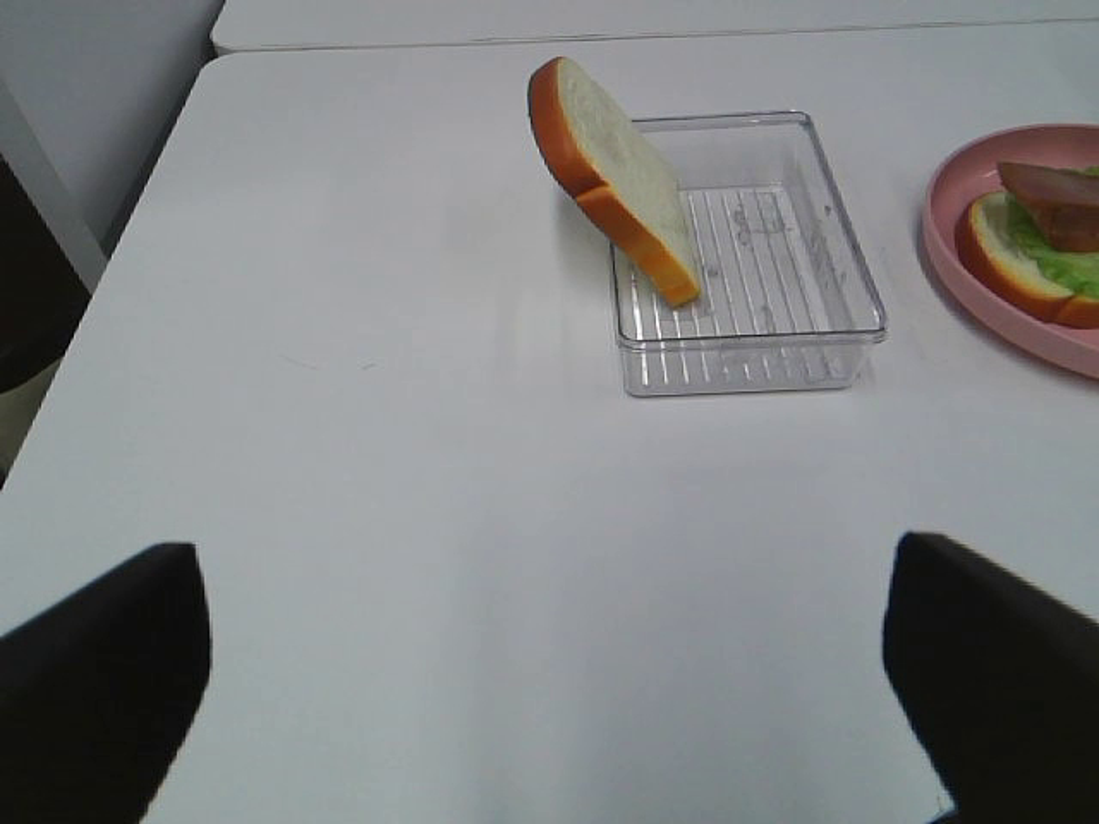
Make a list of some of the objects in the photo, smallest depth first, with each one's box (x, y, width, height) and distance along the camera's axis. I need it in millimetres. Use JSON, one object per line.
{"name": "bread slice", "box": [529, 57, 172, 249], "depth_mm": 432}
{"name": "brown meat slice", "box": [998, 161, 101, 91], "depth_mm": 458}
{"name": "green lettuce", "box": [1006, 197, 93, 102], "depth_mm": 461}
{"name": "bread slice", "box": [956, 191, 143, 137], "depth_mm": 484}
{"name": "clear plastic basket", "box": [611, 112, 275, 285], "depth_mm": 497}
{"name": "pink plate", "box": [922, 124, 177, 254], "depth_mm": 542}

